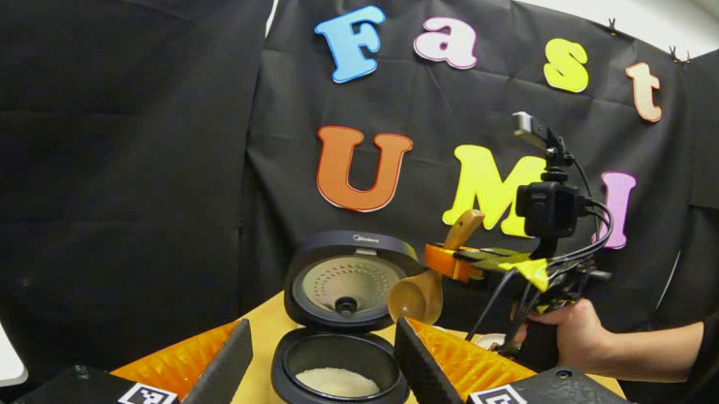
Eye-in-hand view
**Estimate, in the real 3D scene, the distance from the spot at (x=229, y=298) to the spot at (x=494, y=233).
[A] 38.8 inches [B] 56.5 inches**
A

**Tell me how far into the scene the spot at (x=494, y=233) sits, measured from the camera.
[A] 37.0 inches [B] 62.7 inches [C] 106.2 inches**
A

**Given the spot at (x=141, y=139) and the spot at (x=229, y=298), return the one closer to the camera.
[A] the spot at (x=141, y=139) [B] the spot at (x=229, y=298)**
A

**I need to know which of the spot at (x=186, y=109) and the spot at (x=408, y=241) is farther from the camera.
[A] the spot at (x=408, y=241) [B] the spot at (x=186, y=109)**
A

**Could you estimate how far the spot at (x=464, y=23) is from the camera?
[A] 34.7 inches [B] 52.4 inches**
A

